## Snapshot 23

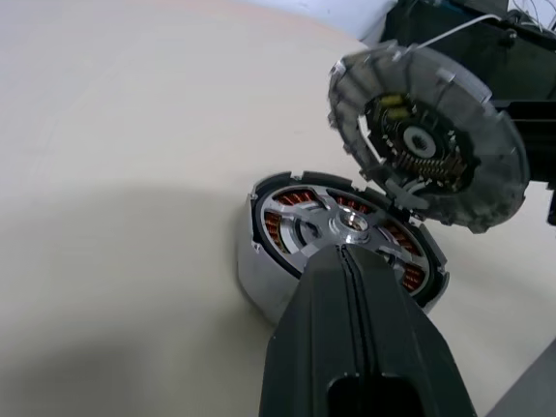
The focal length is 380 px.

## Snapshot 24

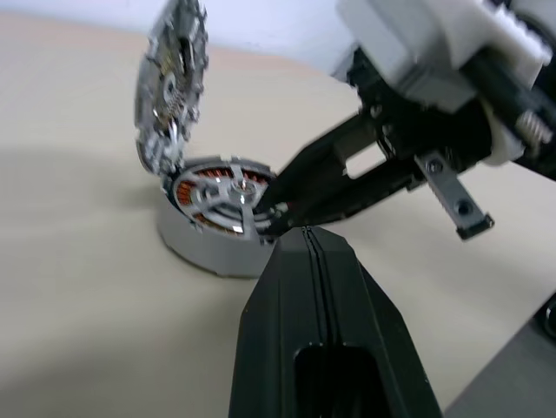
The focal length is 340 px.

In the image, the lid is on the left.
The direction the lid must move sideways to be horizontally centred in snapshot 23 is left.
